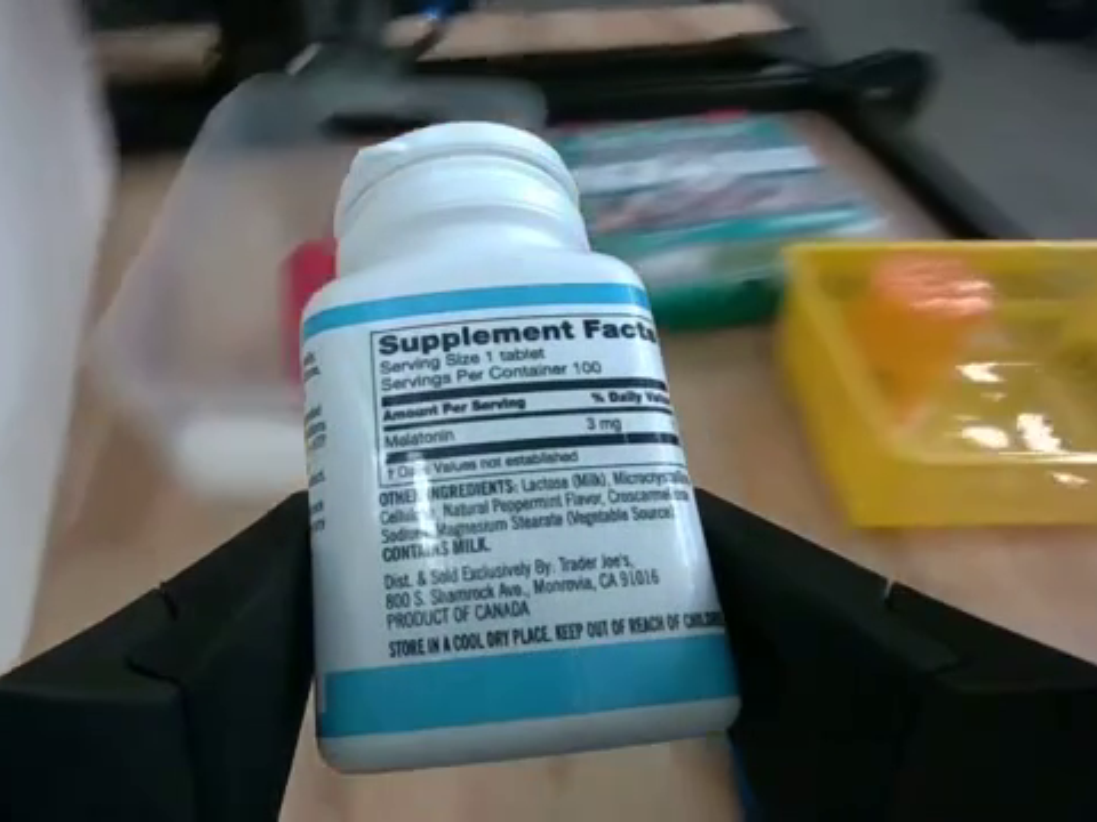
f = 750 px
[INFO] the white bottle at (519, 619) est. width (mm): 45
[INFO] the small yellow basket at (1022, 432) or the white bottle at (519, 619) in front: white bottle
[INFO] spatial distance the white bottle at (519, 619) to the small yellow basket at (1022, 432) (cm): 33
